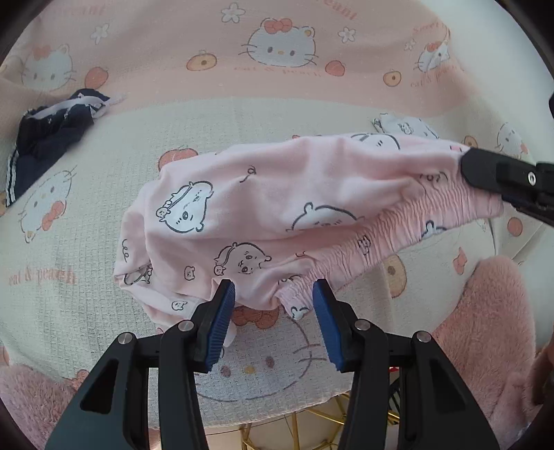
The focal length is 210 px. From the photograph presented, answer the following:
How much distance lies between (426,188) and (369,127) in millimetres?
359

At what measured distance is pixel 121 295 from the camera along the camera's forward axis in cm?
18.1

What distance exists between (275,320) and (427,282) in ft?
0.806

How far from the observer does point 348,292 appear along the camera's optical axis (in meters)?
0.234

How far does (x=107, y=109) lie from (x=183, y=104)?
0.174 m

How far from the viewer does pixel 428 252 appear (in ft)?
0.933

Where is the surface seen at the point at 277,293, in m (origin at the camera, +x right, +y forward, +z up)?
(0.004, 0.133, -0.040)

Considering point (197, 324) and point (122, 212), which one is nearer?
point (197, 324)

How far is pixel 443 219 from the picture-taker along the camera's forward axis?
3.55 inches

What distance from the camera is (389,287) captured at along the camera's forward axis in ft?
0.808

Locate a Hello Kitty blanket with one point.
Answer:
(87,215)

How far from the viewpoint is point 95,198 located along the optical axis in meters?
0.214

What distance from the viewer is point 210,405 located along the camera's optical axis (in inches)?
5.88

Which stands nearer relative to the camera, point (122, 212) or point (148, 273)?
point (148, 273)

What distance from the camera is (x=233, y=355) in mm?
180

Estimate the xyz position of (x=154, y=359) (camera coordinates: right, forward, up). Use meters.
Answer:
(-0.047, 0.064, -0.052)

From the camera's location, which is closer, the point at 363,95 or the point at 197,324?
the point at 197,324

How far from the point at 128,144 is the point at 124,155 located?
22 mm
